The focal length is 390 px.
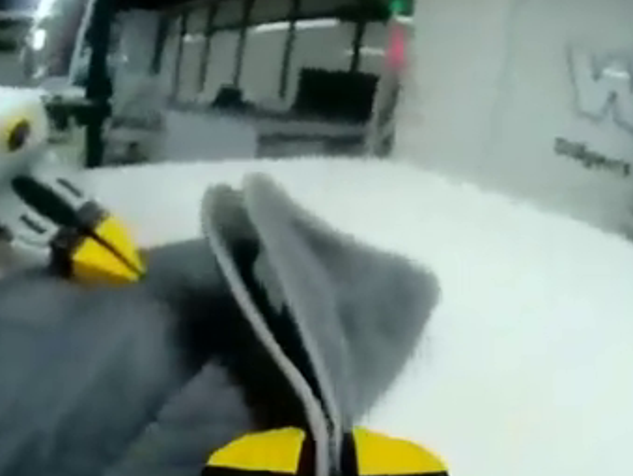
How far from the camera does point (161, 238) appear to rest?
0.35 m

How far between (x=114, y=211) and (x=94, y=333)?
0.841ft

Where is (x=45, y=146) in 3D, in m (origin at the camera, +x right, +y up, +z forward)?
(-0.205, 0.071, 0.244)

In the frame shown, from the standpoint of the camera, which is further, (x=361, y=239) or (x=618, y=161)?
(x=618, y=161)

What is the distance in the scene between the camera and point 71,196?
0.825 ft

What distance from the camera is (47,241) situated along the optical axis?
8.80 inches

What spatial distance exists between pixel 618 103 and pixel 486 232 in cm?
214.5

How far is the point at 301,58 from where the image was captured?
4064mm

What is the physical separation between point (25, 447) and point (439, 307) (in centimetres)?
28.7

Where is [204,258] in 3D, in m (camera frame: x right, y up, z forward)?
(-0.081, -0.015, 0.280)

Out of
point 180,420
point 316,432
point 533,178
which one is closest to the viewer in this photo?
point 316,432

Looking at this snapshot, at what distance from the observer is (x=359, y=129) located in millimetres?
2714

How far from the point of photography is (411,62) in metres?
2.48

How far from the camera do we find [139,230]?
36.5 cm

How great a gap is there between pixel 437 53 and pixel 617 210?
1520mm

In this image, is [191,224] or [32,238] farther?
[191,224]

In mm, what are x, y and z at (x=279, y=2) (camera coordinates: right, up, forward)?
(-443, 2805, 4116)

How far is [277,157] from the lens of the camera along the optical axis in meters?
2.31

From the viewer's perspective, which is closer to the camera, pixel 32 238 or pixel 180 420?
pixel 180 420

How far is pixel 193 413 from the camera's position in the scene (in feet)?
0.52

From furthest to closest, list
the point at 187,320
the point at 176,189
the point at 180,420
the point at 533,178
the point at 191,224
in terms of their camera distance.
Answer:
the point at 533,178, the point at 176,189, the point at 191,224, the point at 187,320, the point at 180,420

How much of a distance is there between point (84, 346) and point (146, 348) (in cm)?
3.5

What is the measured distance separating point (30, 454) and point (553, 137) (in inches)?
104.20
